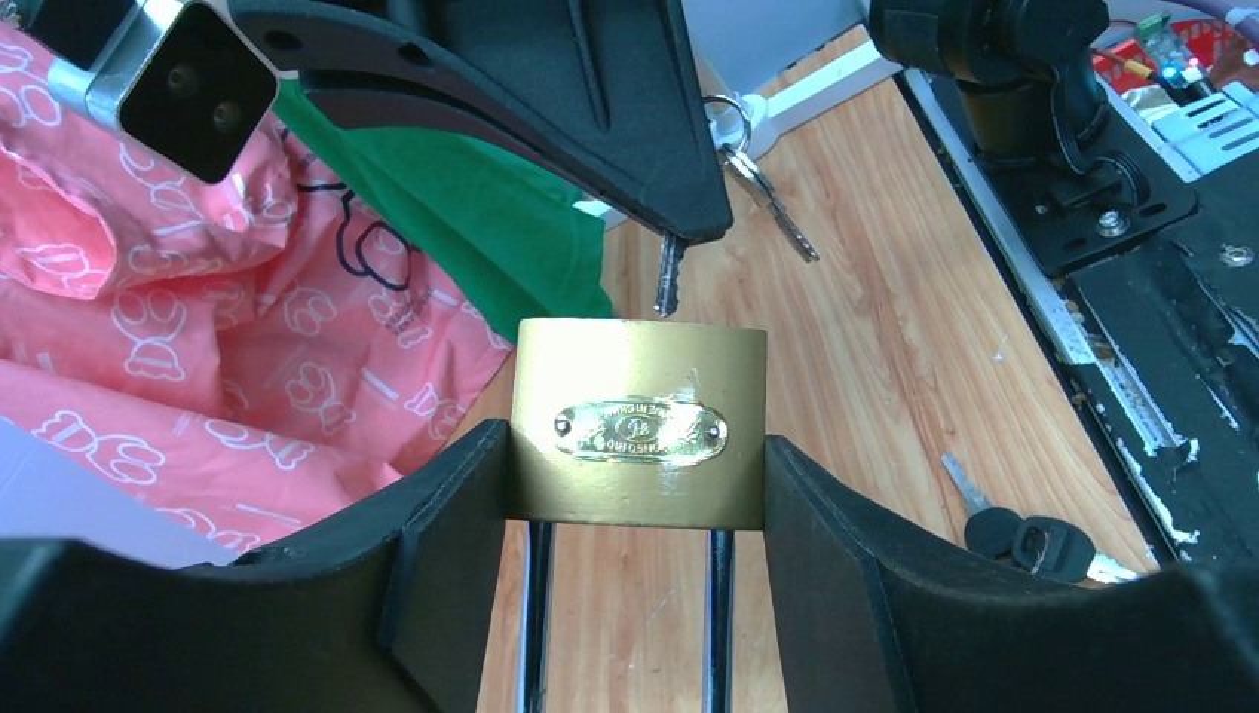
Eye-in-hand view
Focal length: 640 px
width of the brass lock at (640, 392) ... 2.2 inches.
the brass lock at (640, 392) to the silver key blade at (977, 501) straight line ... 9.1 inches.
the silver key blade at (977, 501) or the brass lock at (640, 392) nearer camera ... The brass lock.
